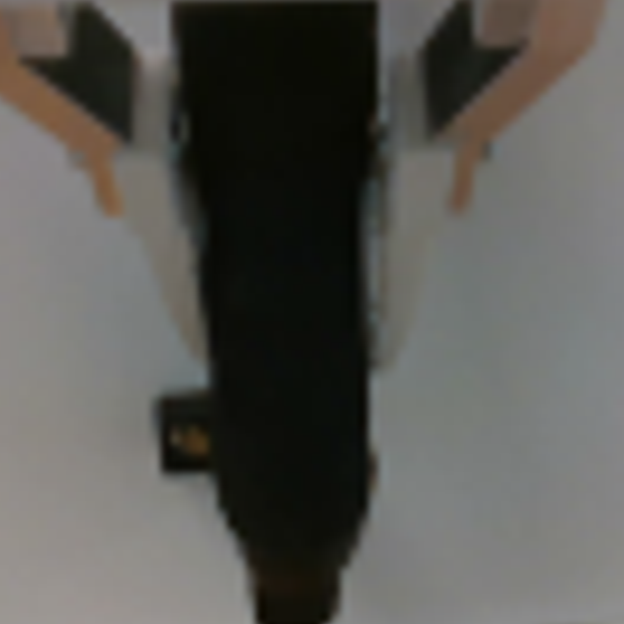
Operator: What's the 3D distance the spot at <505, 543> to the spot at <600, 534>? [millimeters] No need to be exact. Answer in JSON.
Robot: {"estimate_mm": 42}
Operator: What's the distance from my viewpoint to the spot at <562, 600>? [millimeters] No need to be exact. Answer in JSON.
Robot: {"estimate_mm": 467}
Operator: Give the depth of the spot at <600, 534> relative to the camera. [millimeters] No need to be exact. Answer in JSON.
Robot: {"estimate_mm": 451}
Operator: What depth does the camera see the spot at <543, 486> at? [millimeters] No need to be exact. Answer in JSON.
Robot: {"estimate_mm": 443}
